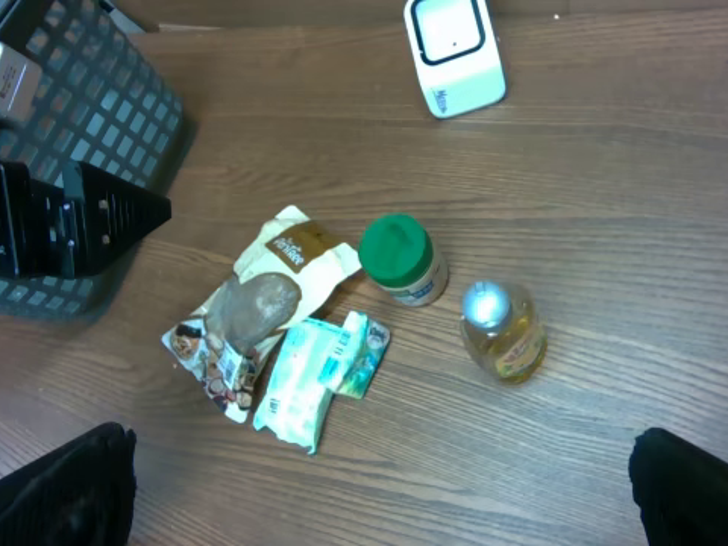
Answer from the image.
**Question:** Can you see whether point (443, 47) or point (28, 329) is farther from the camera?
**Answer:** Point (28, 329).

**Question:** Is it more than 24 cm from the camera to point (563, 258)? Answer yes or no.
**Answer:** Yes.

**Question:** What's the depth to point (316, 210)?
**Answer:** 60.7 cm.

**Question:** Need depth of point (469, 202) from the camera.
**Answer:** 52.5 cm.

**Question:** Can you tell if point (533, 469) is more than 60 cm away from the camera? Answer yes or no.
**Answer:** No.

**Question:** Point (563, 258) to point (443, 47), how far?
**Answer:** 26.3 cm.

